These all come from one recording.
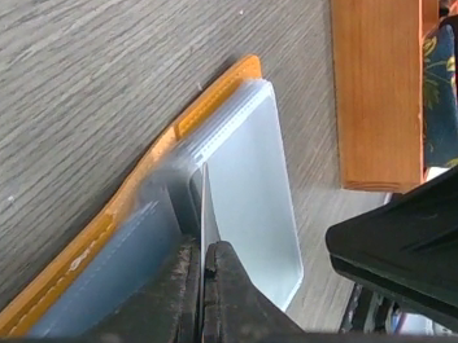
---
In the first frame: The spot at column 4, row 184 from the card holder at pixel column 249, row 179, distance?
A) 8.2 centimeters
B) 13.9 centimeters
A

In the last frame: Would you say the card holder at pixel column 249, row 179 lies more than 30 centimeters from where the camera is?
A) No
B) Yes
A

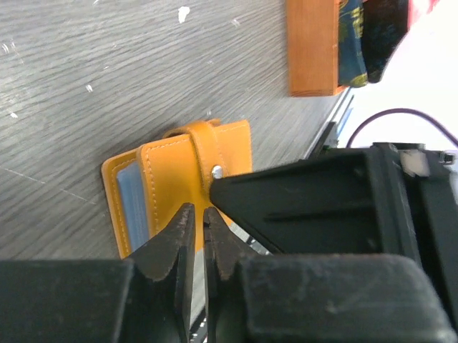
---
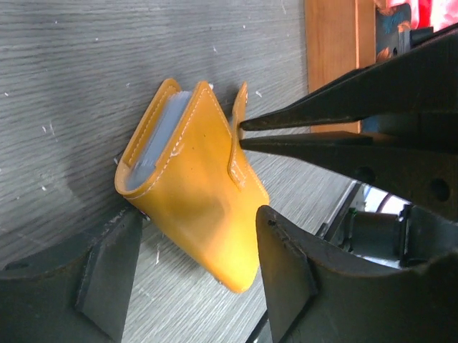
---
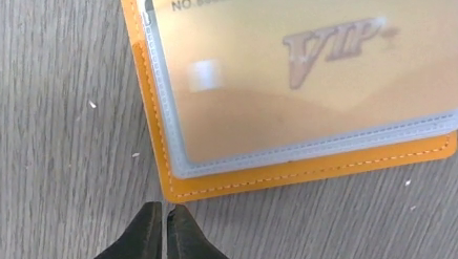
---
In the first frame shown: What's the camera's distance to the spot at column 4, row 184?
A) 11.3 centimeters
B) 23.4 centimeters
A

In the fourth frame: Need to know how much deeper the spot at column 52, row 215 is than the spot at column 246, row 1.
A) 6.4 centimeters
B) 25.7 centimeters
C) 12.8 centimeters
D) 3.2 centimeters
D

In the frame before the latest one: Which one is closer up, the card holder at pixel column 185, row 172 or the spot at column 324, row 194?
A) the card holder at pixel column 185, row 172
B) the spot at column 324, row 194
A

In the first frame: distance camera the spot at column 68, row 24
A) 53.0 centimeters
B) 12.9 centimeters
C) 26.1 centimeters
B

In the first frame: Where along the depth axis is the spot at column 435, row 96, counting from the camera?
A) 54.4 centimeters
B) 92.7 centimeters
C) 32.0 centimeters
C

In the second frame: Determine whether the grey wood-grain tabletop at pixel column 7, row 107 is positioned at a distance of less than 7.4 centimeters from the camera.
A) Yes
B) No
B

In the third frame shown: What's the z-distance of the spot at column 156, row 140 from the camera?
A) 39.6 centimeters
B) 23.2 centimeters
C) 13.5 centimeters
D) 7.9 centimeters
C

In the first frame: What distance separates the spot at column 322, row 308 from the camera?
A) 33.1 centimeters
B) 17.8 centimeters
A

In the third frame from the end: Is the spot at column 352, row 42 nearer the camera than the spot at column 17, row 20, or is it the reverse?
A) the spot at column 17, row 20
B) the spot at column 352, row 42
A

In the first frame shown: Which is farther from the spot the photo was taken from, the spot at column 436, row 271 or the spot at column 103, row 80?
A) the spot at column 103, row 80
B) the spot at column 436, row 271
B

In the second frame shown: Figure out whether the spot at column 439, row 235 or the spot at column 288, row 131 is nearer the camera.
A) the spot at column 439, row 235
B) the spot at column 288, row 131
A

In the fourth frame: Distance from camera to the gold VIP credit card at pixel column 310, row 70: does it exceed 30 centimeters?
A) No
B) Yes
A

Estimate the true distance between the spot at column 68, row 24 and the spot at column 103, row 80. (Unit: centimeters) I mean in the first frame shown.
1.7 centimeters.

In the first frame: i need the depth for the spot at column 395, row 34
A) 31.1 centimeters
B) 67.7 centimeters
A

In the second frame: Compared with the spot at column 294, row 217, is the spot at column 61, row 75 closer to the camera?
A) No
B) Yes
B

